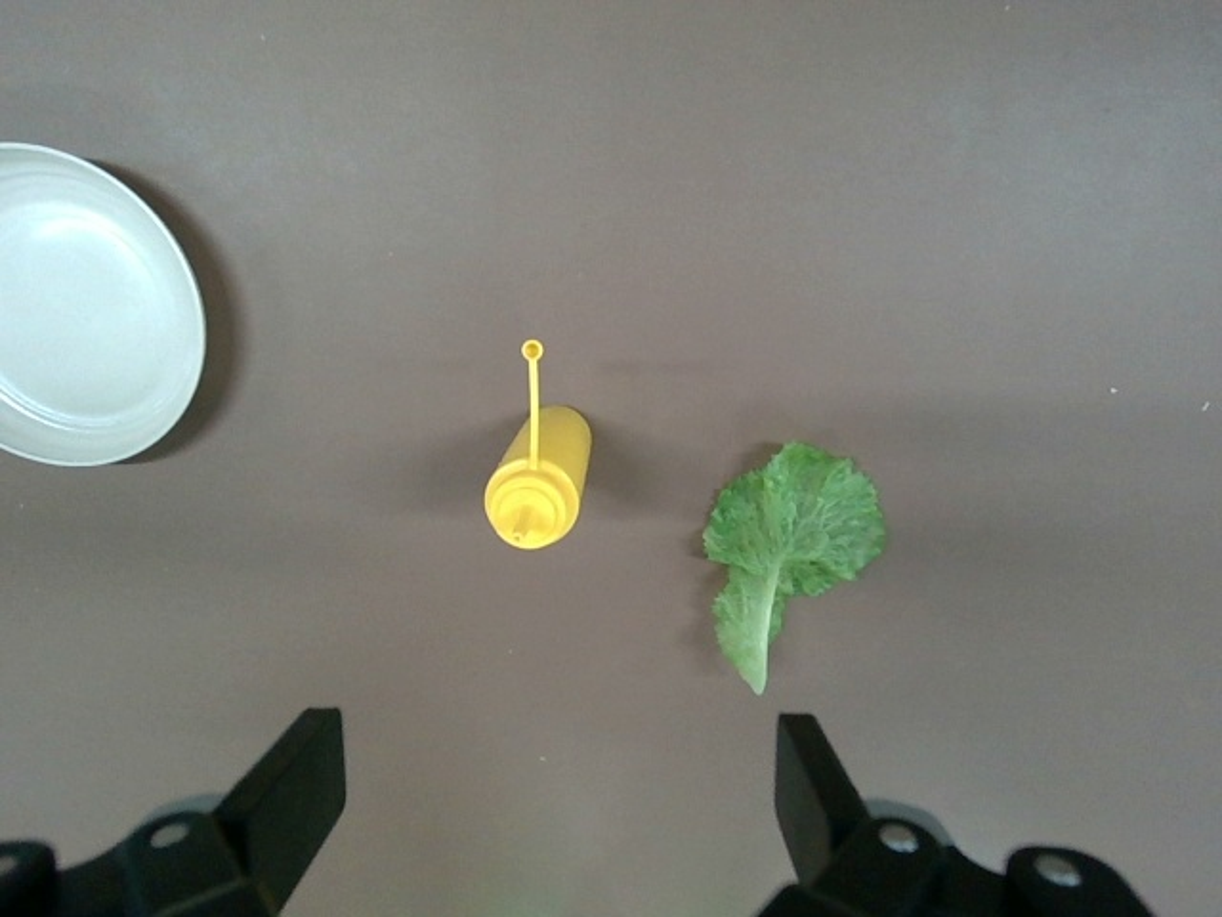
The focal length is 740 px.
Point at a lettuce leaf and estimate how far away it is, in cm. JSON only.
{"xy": [795, 526], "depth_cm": 50.0}
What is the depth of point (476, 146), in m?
0.45
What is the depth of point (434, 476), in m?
0.51
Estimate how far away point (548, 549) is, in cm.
52.8
